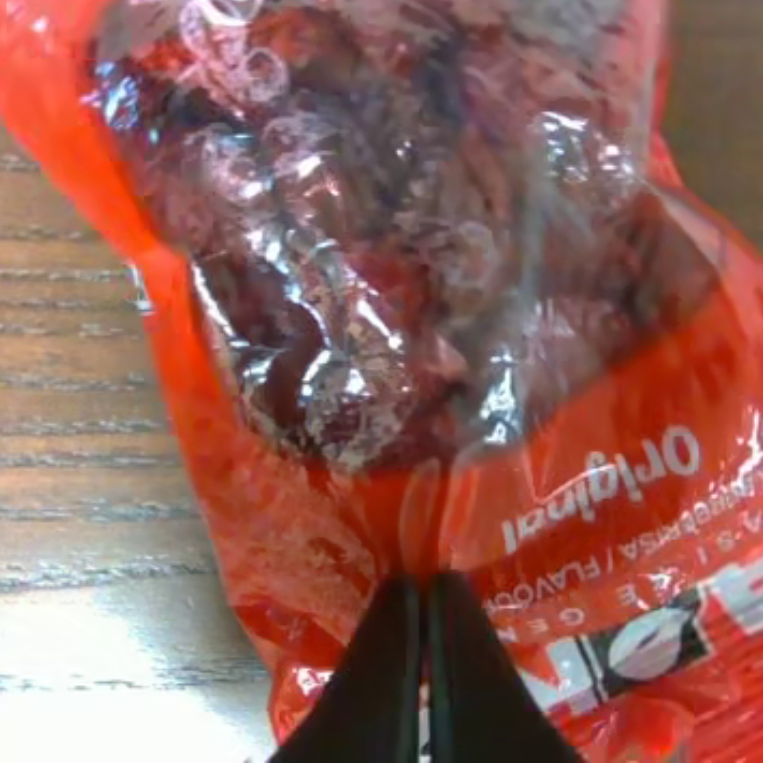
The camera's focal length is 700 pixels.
> If the end effector should aim straight at the red snack packet at <508, 387>, what in-plane move is needed?
A) 1.5 centimetres right, 2.2 centimetres down B) 1.5 centimetres right, 2.2 centimetres up
B
